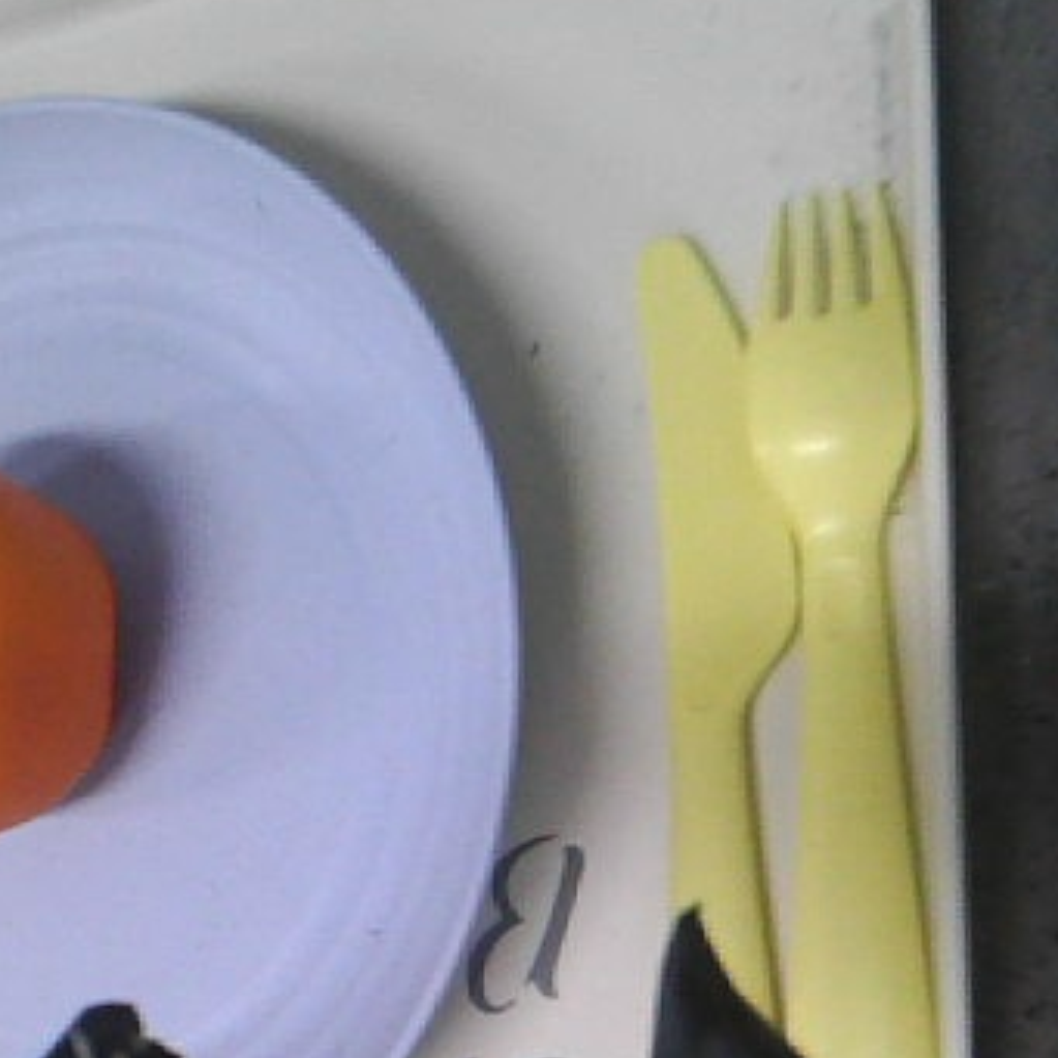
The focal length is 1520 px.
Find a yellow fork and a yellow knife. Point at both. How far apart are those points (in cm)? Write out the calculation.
Yellow fork: pixel (851, 600), depth ~ 24.1 cm
Yellow knife: pixel (715, 634), depth ~ 25.2 cm
Difference across the image ~ 1.9 cm
Depth difference = 25.2 - 24.1 = 1.1 cm
Distance = sqrt(difference across the image**2 + depth difference**2) = sqrt(1.9**2 + 1.1**2) = 2.2 cm
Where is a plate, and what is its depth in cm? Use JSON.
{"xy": [293, 600], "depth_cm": 29.0}
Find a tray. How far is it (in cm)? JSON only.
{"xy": [634, 131], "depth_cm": 27.1}
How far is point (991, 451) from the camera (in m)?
0.242
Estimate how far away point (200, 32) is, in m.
0.313
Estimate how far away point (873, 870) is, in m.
0.234
